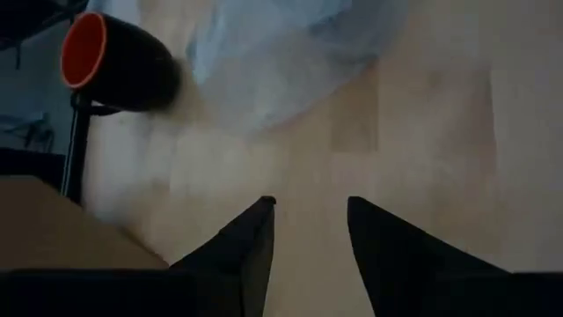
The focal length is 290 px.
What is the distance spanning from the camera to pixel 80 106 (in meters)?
0.372

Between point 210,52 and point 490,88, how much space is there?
0.305 metres

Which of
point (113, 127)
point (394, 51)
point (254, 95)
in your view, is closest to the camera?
point (394, 51)

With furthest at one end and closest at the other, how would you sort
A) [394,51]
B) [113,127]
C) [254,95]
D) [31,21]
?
[31,21] → [113,127] → [254,95] → [394,51]

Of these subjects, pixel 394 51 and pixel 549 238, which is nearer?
pixel 549 238

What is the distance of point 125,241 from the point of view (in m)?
0.357

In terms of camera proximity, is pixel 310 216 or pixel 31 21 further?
pixel 31 21

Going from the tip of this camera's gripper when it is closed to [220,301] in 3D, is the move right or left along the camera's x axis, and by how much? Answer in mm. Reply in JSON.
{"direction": "left", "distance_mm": 20}

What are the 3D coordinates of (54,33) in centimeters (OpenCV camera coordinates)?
(-177.9, -99.4, 219.2)

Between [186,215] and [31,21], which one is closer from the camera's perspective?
[186,215]

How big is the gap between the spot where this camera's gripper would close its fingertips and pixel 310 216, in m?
0.165

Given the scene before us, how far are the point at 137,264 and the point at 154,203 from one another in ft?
0.269

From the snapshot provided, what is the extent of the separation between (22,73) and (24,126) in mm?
535

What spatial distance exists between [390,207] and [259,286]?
0.188 m

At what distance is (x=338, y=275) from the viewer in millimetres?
250

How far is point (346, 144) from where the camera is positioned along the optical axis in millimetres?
264

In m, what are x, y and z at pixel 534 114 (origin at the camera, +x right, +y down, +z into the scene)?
(0.180, -0.033, 0.202)

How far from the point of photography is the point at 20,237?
0.925ft

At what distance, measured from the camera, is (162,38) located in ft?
1.361

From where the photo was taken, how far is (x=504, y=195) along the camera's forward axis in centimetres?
20.4

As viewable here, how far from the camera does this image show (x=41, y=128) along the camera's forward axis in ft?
6.809

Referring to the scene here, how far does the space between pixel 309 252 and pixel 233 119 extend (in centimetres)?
17.0

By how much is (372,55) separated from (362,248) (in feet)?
0.732

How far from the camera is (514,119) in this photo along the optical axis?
0.208 meters

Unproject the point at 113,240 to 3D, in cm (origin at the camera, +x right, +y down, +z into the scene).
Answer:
(-20.8, 9.8, 34.7)

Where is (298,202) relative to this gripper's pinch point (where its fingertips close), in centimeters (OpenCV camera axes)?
(0.5, 2.2, 16.8)

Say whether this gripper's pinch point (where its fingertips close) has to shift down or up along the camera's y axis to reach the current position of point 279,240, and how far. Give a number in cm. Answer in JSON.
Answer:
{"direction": "down", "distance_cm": 6.0}
